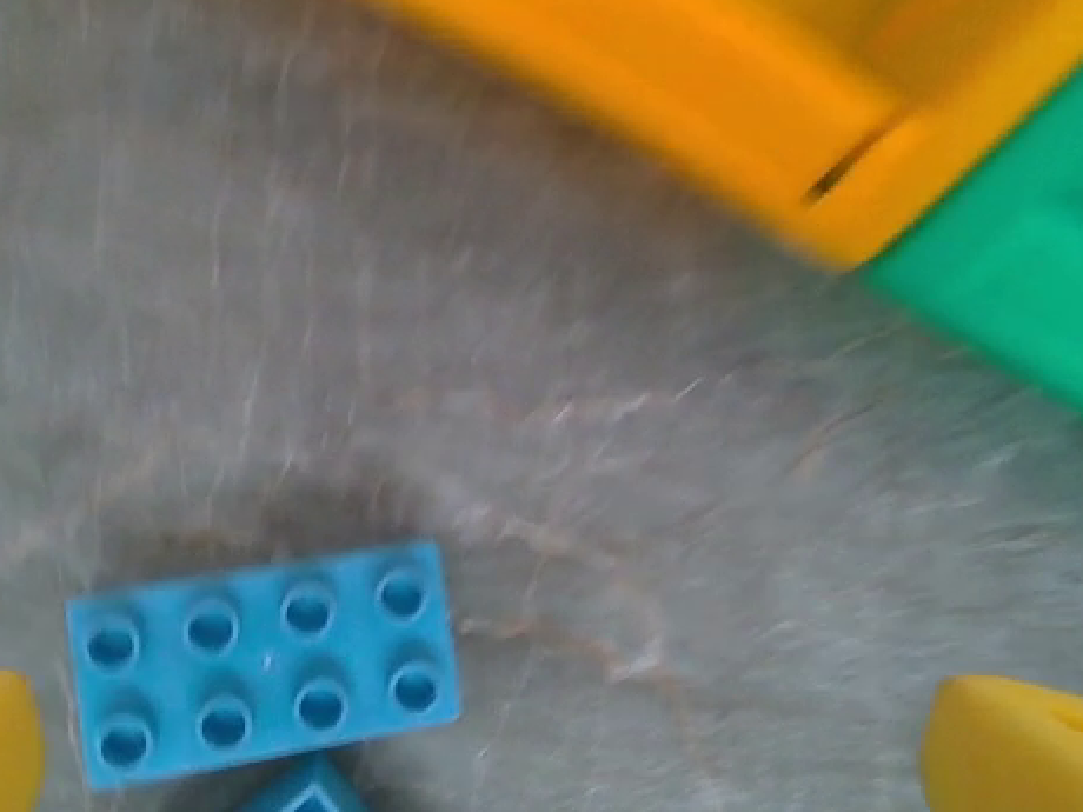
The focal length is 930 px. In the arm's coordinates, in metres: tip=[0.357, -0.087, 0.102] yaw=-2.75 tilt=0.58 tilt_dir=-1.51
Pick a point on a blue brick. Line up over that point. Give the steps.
Blue brick: at (238, 667)
Going straight down, the gripper lands at: (401, 613)
Offset right in the picture ≈ -0.027 m
Offset up in the picture ≈ -0.008 m
Picture right, in the arm's axes = (cos(yaw), sin(yaw)) = (cos(-2.75), sin(-2.75)) = (-0.924, -0.382)
Picture up, in the arm's axes = (-sin(yaw), cos(yaw)) = (0.382, -0.924)
Move = offset right × picture right + offset up × picture up = -0.027 × (-0.924, -0.382) + (-0.008) × (0.382, -0.924) = (0.022, 0.018) m
Target = tip + move = (0.357, -0.087) + (0.022, 0.018) = (0.379, -0.069) m
Distance to move = √(0.022² + 0.018²) = 0.028 m
Lined up before moving (within 0.02 m)? 0.028 ≥ 0.02, so no
